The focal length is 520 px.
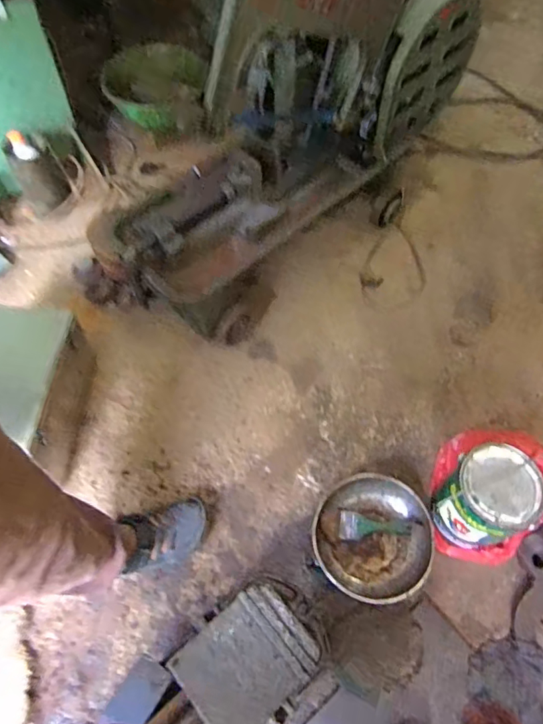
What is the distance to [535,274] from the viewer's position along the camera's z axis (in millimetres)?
1567

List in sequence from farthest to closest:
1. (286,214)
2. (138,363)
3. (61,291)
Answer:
(61,291)
(138,363)
(286,214)

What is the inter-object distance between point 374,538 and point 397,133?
41.34 inches

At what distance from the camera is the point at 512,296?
1.516 metres

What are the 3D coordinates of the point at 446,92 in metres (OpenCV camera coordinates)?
(0.477, -0.737, 1.392)

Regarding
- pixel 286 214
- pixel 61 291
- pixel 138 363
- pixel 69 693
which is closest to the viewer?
pixel 69 693

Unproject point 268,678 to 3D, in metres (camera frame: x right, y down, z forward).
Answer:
(-0.006, 0.557, 0.915)

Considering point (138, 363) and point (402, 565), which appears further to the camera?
point (138, 363)

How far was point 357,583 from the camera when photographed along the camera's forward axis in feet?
3.628

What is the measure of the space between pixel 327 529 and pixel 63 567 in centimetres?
56.1

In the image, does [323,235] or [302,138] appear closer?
[302,138]

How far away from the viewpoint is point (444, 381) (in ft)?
4.353

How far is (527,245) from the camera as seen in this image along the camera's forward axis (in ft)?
5.366

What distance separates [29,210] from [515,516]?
1625mm

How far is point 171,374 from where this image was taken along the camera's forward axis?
4.463 feet

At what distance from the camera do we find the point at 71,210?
1.706 m

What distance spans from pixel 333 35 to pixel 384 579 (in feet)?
3.995

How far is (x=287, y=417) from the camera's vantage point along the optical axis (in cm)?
129.7

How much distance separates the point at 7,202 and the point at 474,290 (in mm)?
1556

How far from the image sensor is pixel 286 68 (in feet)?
3.984

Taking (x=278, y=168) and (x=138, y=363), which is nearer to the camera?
(x=278, y=168)

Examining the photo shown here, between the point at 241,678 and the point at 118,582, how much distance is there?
0.353 metres

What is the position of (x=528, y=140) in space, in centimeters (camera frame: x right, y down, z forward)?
(100.0, -86.0, 198.4)
